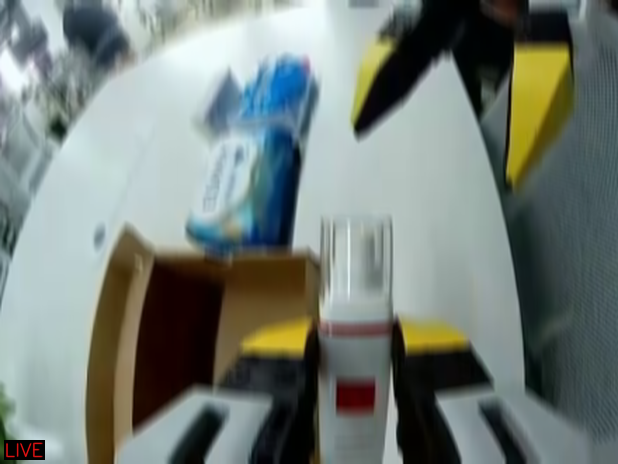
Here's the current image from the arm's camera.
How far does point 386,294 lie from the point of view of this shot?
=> 10.9 centimetres
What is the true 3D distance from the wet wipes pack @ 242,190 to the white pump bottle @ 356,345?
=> 21.3 centimetres
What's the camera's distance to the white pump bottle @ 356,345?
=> 10.4 centimetres
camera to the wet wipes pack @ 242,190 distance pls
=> 28.4 centimetres
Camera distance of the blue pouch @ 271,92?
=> 36.0 centimetres
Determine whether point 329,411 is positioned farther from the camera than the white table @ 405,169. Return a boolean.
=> False
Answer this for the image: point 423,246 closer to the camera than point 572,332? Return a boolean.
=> False
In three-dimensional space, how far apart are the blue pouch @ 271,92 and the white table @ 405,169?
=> 20.0 centimetres
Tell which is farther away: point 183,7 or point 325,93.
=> Point 183,7
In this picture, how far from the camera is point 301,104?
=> 37.7 centimetres
